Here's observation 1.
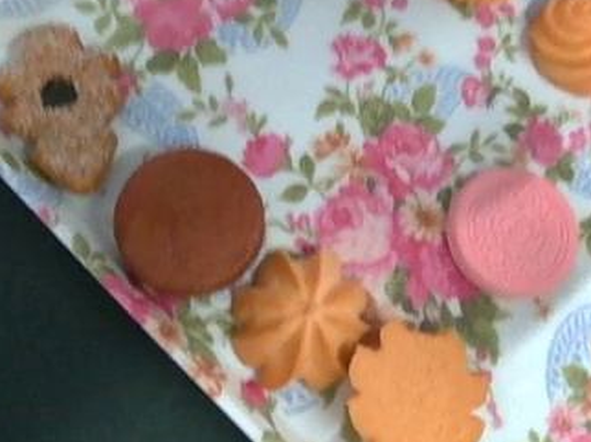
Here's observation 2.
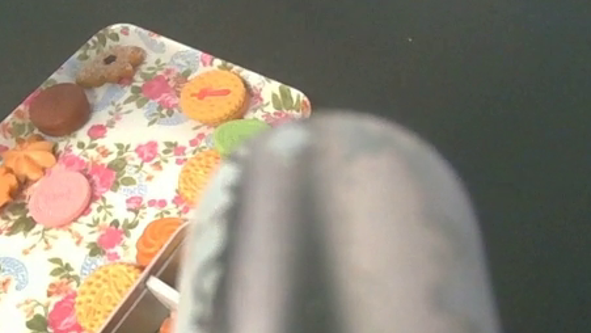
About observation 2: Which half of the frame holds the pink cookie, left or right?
left

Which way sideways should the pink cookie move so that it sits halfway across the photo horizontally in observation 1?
left

